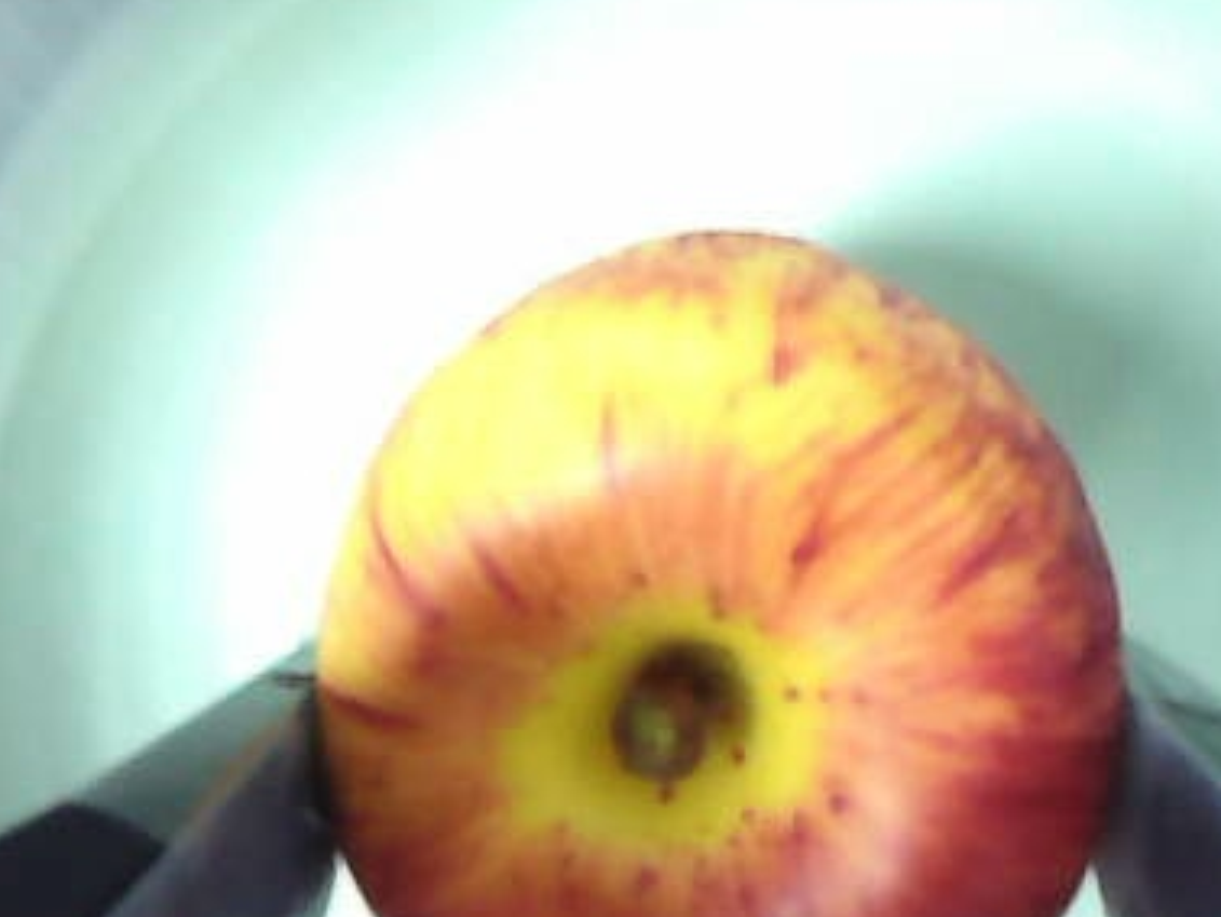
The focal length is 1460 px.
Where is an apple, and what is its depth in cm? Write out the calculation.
Pixel: (727, 691)
Edges: (318, 664), (1118, 652)
Size in pixels = sqrt((1118 - 318)^2 + (664 - 652)^2) = 800 px
Physical size ≈ 6.1 cm
Distance from the camera = focal length * physical size / size in pixels = 1460 * 6.1 / 800 = 11.1 cm
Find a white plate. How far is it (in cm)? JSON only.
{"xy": [1028, 11], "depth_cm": 16.9}
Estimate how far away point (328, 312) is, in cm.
18.1
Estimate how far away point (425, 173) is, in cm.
18.0
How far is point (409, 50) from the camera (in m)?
0.179
